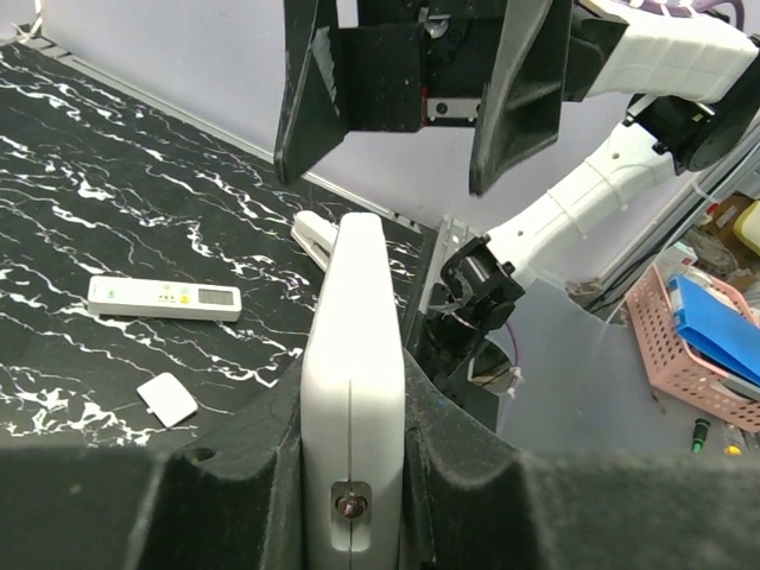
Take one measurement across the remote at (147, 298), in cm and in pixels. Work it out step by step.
Real span ≈ 14.8 cm
Opposite edges: (88, 294), (240, 305)
Span in pixels = √((240 - 88)² + (305 - 294)²) = 152 px
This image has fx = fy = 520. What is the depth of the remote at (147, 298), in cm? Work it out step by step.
Distance from the camera = focal length × real span / span in pixels = 520 × 14.8 / 152 = 50.6 cm
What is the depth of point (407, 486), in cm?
8.7
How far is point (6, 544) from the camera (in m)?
0.031
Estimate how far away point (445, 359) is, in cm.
62.7
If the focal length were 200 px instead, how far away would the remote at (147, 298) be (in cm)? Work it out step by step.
Distance from the camera = focal length × real span / span in pixels = 200 × 14.8 / 152 = 19.5 cm
